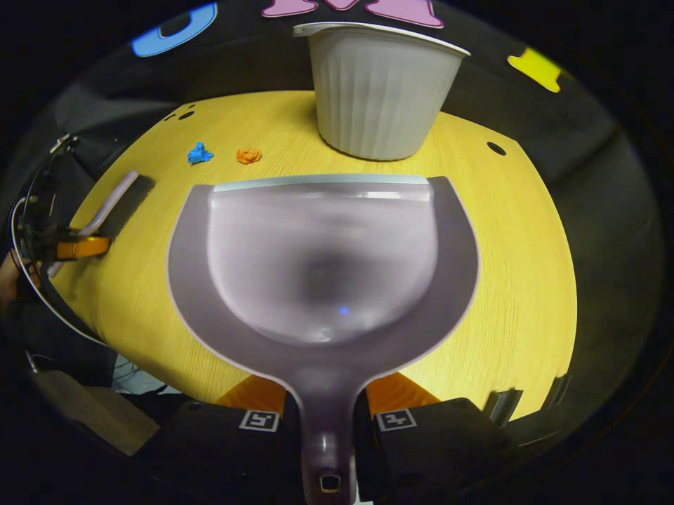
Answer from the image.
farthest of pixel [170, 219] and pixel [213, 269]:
pixel [170, 219]
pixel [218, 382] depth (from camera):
16.8 cm
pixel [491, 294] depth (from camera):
20.8 cm
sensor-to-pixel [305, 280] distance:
15.9 cm
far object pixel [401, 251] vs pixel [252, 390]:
pixel [401, 251]
